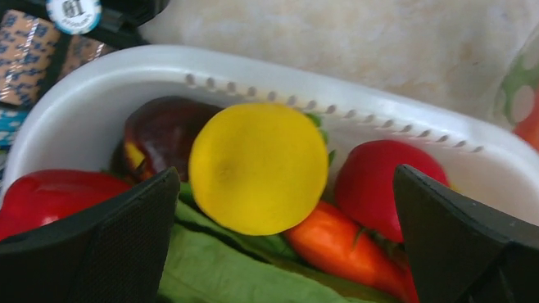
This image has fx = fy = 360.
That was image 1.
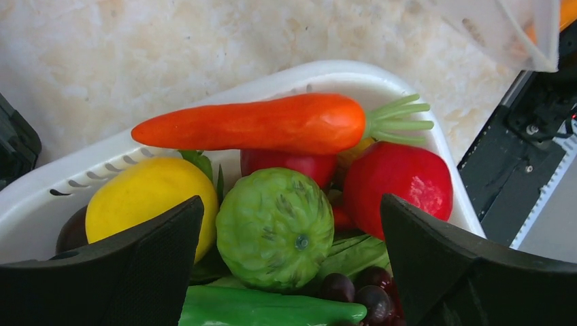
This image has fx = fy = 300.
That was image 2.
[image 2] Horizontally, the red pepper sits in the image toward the right.
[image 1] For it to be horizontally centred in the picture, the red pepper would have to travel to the right.
